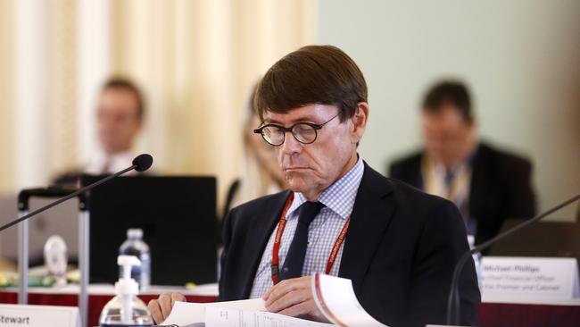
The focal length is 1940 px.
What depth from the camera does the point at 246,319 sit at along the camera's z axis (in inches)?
163

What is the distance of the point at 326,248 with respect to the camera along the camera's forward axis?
16.3 feet

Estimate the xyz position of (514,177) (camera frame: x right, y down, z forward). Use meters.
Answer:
(1.33, 0.08, 11.50)

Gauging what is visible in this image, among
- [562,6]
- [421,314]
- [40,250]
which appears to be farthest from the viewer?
[562,6]

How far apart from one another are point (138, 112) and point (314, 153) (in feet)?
26.6

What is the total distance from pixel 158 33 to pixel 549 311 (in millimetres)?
6952

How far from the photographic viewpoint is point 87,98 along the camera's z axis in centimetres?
1343

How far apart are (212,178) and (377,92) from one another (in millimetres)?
4342

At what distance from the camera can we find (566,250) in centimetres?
739

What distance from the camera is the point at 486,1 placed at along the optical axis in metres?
11.7

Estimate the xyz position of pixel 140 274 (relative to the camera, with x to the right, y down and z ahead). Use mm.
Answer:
(-610, 454, 7930)

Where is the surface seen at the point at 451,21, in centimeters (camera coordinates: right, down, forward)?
(98, -86, 1179)

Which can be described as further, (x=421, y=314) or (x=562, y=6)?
(x=562, y=6)

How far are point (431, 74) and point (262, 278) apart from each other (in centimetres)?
678

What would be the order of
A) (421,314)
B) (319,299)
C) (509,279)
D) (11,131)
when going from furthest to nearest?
(11,131) > (509,279) > (421,314) > (319,299)

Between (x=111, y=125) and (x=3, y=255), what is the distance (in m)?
3.50

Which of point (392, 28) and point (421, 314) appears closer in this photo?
point (421, 314)

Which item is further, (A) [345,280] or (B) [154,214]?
(B) [154,214]

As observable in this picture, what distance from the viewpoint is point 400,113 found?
12.0m

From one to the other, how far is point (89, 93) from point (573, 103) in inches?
145

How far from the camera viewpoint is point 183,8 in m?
13.0

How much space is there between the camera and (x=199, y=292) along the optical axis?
736 cm

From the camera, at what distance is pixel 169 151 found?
13172mm
